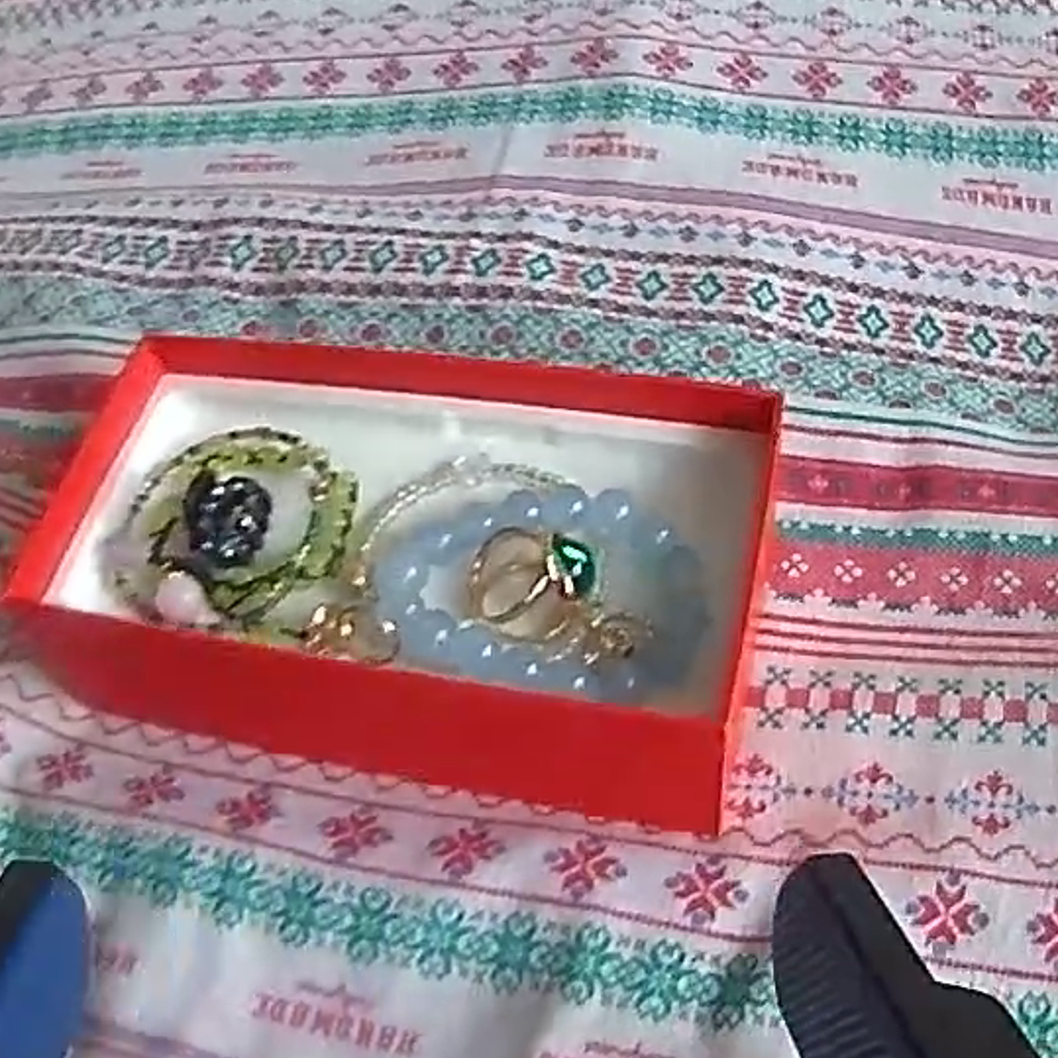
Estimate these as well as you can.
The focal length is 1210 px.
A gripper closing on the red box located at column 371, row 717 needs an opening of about 11 cm.
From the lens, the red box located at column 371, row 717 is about 28 cm away.
